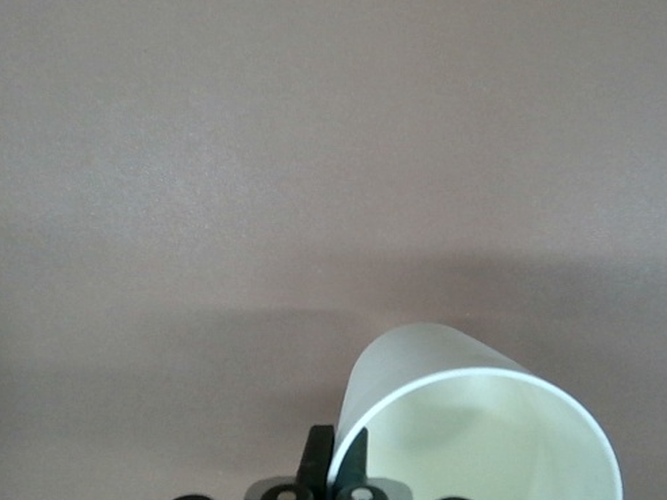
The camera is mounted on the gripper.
**Question:** From this vantage point, how far off is the spot at pixel 345,481? Use centimeters.
**Answer:** about 12.6 centimetres

**Question:** What distance separates the spot at pixel 50,204 from the camera? Use centimeters.
**Answer:** about 25.7 centimetres

**Question:** Which of the spot at pixel 395,377 and the spot at pixel 535,204 is at the greater distance from the camera?
**Answer:** the spot at pixel 535,204

**Question:** Find the distance between the spot at pixel 425,435 and the camera. Use centimeters.
**Answer:** about 20.8 centimetres

**Question:** the camera and the spot at pixel 140,69 less than 20 centimetres apart? Return a boolean.
**Answer:** false

**Question:** What depth would a depth sensor at the camera report for the spot at pixel 83,206? Use centimeters.
**Answer:** about 25.7 centimetres

**Question:** In three-dimensional space, how far apart are the spot at pixel 425,435 and the spot at pixel 83,206? Use centimeters.
**Answer:** about 18.9 centimetres

